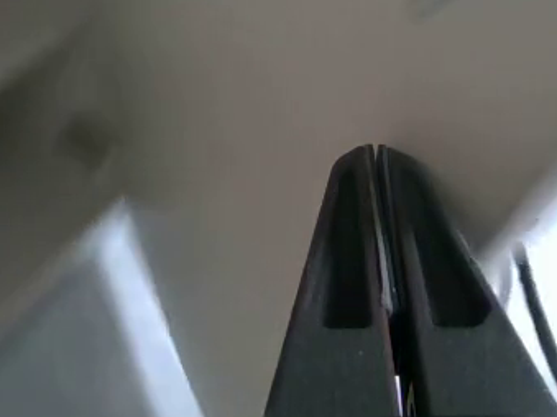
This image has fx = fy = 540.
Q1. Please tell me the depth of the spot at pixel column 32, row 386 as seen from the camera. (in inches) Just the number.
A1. 25.8

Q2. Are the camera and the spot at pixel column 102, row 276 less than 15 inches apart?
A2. No

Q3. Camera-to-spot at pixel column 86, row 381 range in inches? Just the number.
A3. 26.4

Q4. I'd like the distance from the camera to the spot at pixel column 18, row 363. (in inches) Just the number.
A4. 26.1

